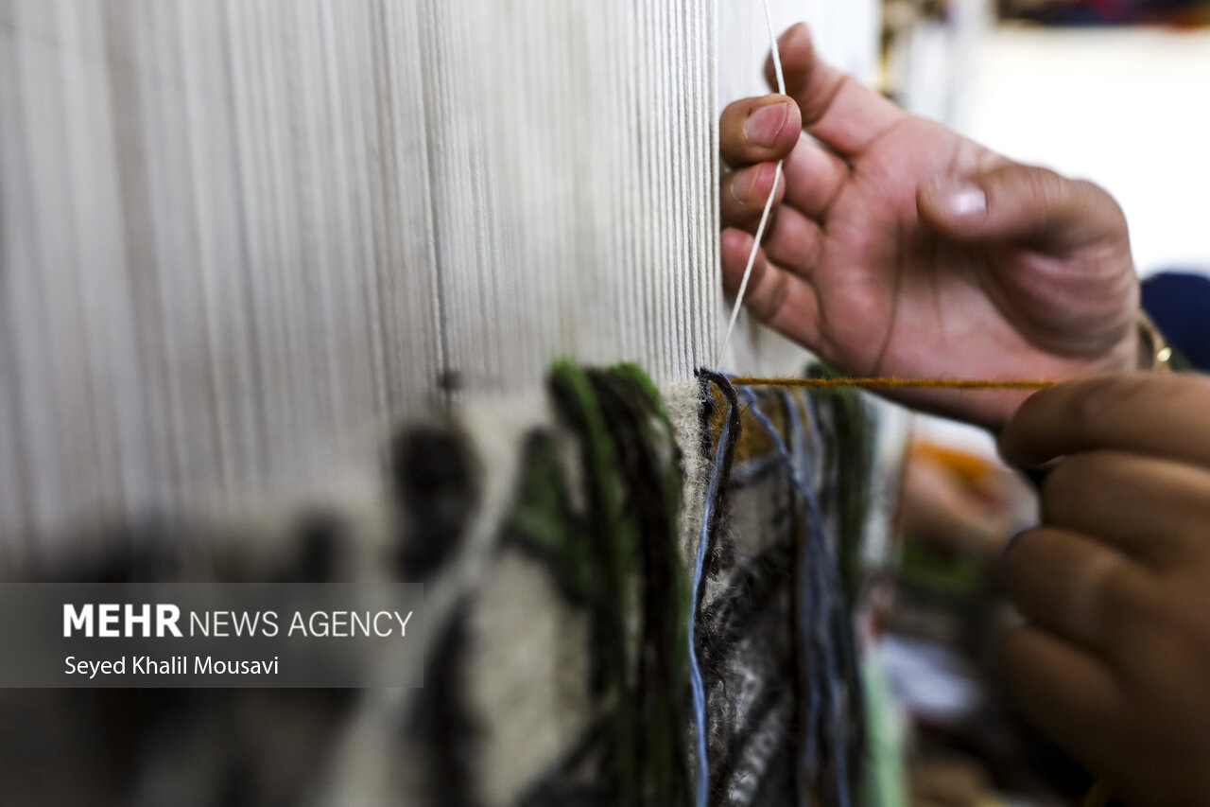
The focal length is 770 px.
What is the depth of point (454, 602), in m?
0.17
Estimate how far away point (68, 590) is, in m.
0.12
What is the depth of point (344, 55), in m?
0.14
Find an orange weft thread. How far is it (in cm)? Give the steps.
Location: (900, 383)
Endpoints: (731, 380), (1053, 383)
Span in pixels = √((1053 − 731)² + (383 − 380)²) = 322 px
Real span ≈ 9.0 cm
Depth = focal length × real span ÷ span in pixels = 770 × 9.0 ÷ 322 = 21.5 cm
